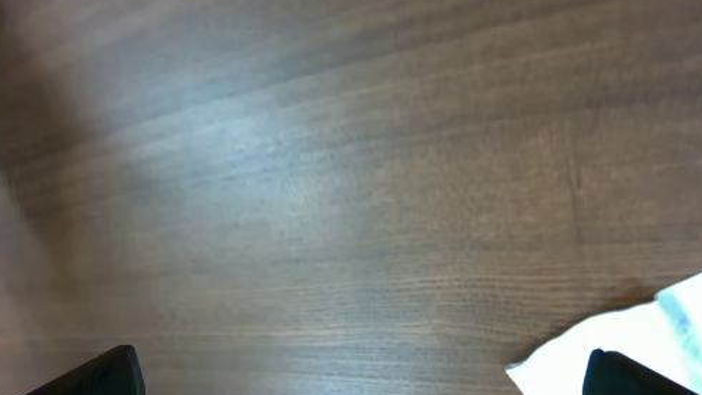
- pixel (x=336, y=340) range from camera: 0.271 meters
- straight-line distance pixel (x=258, y=332) to pixel (x=628, y=53): 0.251 meters
- pixel (x=258, y=332) vs pixel (x=415, y=170) depth delta: 0.064 meters
- farther from lens, pixel (x=628, y=53) or pixel (x=339, y=301): pixel (x=339, y=301)
